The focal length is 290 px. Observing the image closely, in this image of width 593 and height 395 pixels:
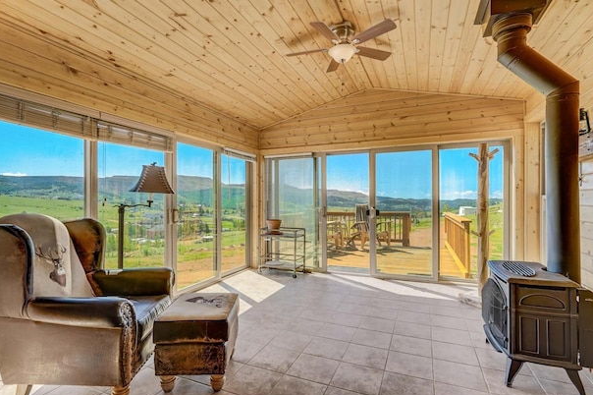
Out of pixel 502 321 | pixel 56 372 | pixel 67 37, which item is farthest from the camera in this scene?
pixel 67 37

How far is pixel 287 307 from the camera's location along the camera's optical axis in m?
3.30

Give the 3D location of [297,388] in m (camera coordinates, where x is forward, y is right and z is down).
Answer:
(1.88, 0.01, 1.24)

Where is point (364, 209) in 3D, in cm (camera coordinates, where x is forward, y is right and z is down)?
(469, 109, 20)

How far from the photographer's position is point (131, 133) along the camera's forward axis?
3060mm

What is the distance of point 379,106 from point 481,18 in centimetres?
226

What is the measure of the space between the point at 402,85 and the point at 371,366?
11.9ft

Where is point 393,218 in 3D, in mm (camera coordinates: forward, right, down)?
(4548, 1501, 330)

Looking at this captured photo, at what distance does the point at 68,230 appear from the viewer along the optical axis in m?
2.24

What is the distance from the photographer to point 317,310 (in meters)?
3.21

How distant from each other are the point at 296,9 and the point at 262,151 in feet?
9.78

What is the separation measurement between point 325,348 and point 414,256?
2.60 meters

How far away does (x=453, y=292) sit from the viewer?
3.82m

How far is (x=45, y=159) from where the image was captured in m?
2.48

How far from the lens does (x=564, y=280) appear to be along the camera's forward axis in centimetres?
180

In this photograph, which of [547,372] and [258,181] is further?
[258,181]

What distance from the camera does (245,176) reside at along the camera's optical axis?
523 cm

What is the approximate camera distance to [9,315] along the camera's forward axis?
166 cm

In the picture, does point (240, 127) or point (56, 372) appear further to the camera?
point (240, 127)

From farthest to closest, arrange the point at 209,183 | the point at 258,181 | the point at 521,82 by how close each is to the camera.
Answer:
the point at 258,181 > the point at 209,183 > the point at 521,82

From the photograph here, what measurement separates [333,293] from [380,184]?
1.86 m

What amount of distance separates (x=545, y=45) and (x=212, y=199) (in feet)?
13.3

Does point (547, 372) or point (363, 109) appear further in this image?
point (363, 109)
